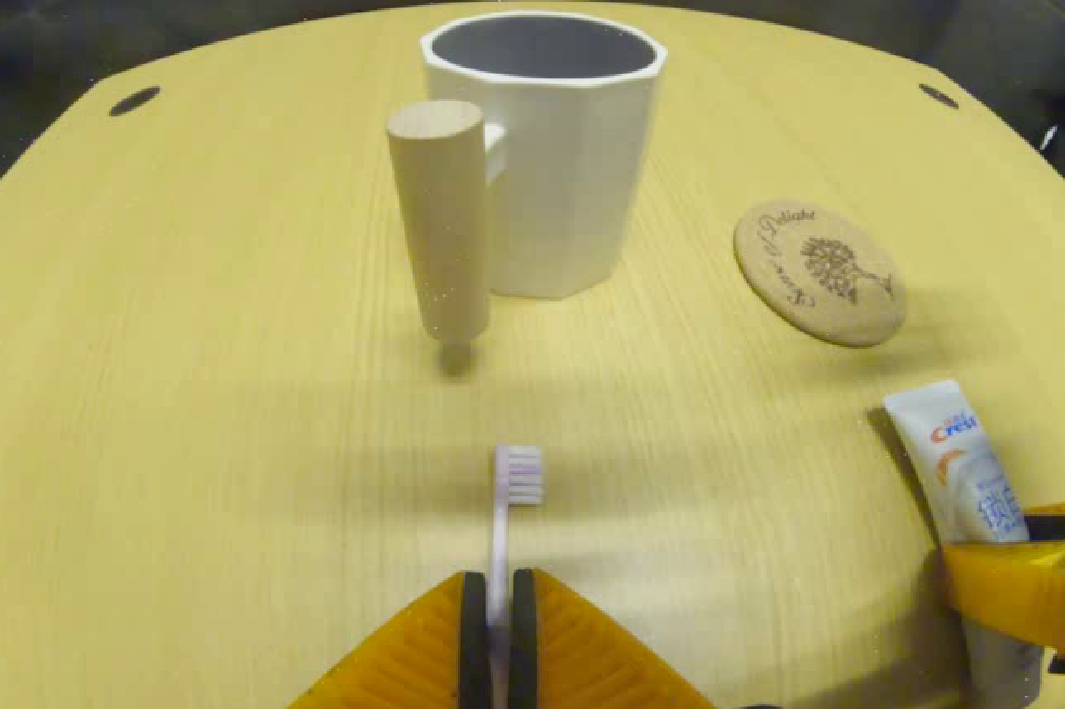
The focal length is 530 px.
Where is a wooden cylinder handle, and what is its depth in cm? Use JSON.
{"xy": [442, 217], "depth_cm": 12.2}
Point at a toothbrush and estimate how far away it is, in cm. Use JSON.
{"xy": [503, 483], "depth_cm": 16.2}
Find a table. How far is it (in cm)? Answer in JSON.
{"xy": [119, 519], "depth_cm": 16.1}
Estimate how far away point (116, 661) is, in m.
0.128
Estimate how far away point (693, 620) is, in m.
0.141
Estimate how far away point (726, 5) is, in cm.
45.4
